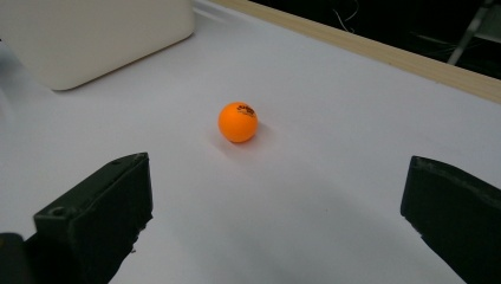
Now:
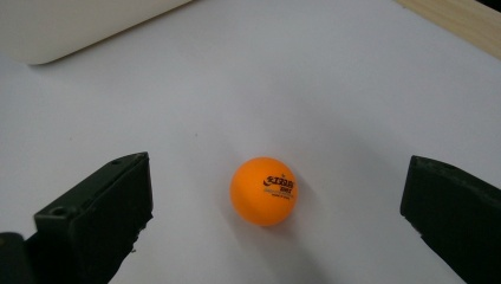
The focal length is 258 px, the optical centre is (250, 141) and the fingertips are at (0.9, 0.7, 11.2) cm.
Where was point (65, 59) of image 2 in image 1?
[84, 86]
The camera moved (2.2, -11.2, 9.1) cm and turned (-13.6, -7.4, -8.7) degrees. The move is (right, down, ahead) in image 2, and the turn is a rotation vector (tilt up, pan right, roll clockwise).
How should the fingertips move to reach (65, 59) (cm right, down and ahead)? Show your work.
Match in image 1: (84, 86)
Lens distortion: small
Corrected for the turn = (84, 86) rotated by (13.6, 7.4, 8.7) degrees = (130, 1)
Disparity in x = 130 − 65 = 65 px
Pixels from centre = 130 − 250 = -120 px
Depth = (focal length × move right − pixels from centre × move ahead) ÷ disparity = (258 × 2.2 − (-120) × 9.1) ÷ 65 = (567.6 − (-1092)) ÷ 65 = 1659.6 ÷ 65 = 25.5 cm
Right of the camera ≈ -18.5 cm
Down from the camera ≈ -8.2 cm
From the fingertips = (right, down, depth) − fingertips = (-18.5, -8.2, 25.5) − (0.9, 0.7, 11.2) = (-19.4, -8.9, 14.3) cm
Would the fingertips close on that exact spot? no
